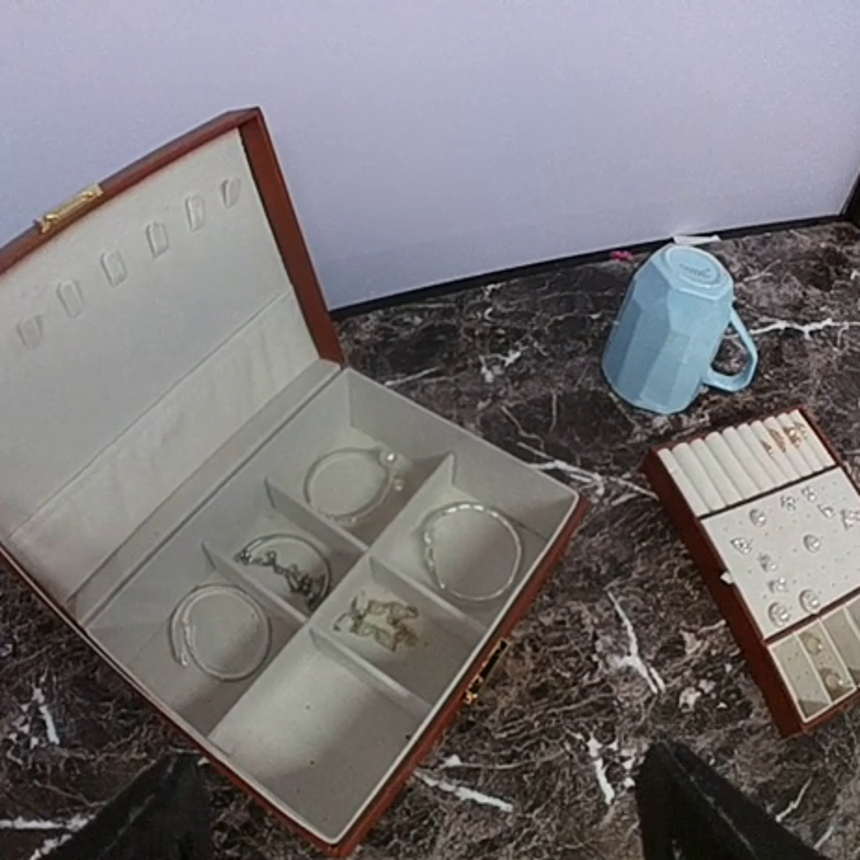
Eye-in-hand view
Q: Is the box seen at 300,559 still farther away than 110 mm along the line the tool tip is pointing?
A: yep
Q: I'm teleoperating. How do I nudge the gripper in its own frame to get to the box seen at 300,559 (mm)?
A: left: 71, down: 128 and forward: 258
